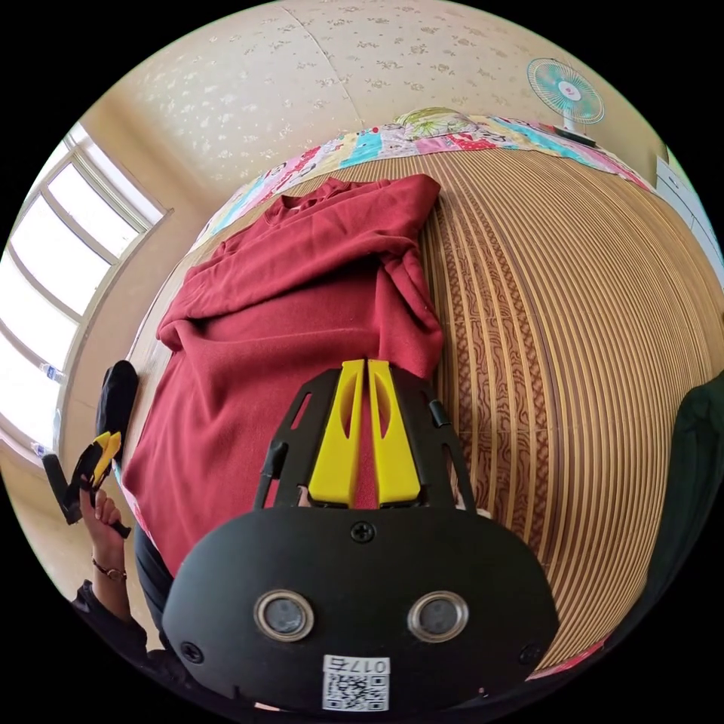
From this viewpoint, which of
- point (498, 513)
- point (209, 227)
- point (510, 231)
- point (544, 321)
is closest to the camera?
point (498, 513)

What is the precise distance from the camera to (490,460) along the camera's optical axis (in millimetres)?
118

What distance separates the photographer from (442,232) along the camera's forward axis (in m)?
0.22

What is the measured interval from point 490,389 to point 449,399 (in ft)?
0.10

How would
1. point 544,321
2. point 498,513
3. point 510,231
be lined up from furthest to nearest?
point 510,231 > point 544,321 > point 498,513

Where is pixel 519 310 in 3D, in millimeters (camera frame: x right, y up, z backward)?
(137, 51, -150)

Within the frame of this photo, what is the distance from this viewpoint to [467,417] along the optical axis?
0.445ft

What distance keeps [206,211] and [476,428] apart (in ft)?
7.28

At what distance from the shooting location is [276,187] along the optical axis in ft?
2.03

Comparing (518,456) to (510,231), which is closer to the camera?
(518,456)

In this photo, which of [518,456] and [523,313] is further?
[523,313]

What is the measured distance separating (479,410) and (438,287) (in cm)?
12.0

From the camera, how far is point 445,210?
23.3cm

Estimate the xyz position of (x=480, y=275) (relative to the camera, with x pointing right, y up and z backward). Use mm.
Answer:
(116, 91, -176)

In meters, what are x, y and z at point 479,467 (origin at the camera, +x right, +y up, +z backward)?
(0.078, -0.064, -0.119)

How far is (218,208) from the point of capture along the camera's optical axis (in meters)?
1.21

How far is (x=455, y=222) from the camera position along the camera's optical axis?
0.22 m

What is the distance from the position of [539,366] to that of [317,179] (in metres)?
0.69

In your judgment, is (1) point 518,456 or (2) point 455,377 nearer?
(1) point 518,456

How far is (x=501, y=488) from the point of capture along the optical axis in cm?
10.8

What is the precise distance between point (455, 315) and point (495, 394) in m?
0.07

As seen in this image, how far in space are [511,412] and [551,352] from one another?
6.2 cm

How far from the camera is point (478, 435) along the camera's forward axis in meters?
0.13
